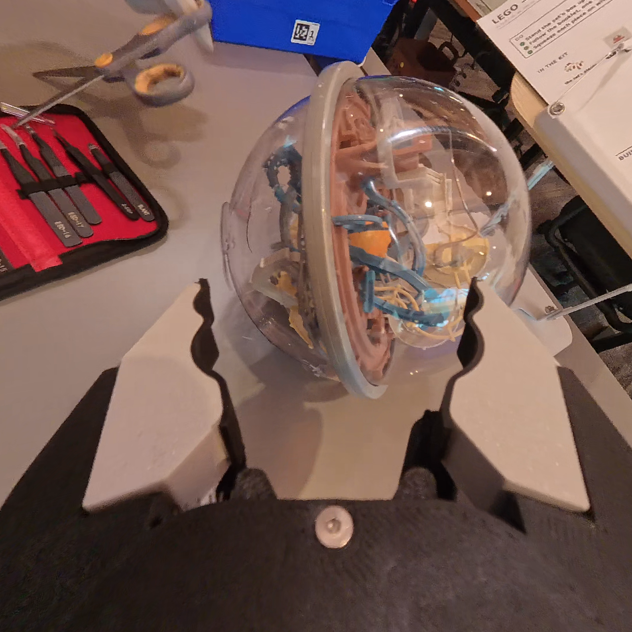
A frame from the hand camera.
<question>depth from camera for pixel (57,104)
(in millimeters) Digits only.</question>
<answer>305</answer>
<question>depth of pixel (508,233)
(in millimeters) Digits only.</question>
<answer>156</answer>
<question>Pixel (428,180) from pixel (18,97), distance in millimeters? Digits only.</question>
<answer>381</answer>
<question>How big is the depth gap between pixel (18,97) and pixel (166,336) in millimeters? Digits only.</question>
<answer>207</answer>
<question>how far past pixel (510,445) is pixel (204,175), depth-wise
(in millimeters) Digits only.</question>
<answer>271</answer>
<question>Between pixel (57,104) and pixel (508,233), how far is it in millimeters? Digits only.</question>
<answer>396</answer>
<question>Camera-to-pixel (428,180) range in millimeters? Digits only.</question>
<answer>148</answer>
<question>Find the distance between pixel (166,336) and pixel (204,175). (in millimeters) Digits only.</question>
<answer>291</answer>
